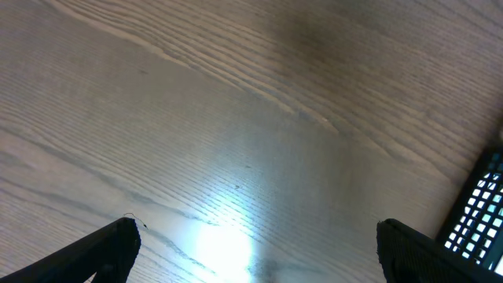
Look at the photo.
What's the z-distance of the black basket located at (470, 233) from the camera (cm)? approximately 29.2 centimetres
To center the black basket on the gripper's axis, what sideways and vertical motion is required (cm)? 25.2 centimetres right / 15.2 centimetres down
